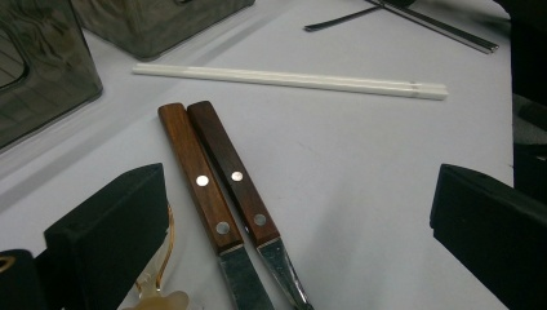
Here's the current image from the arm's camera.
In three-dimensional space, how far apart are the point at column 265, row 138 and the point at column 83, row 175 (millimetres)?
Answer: Somewhere around 103 millimetres.
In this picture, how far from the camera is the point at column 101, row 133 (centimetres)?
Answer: It's about 16.5 centimetres away.
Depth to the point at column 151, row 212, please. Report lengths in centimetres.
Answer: Roughly 7.5 centimetres.
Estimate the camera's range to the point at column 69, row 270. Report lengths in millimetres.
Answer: Close to 52 millimetres.
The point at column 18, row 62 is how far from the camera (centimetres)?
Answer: I'd estimate 13.4 centimetres.
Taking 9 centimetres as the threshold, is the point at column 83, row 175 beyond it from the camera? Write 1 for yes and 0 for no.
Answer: 1
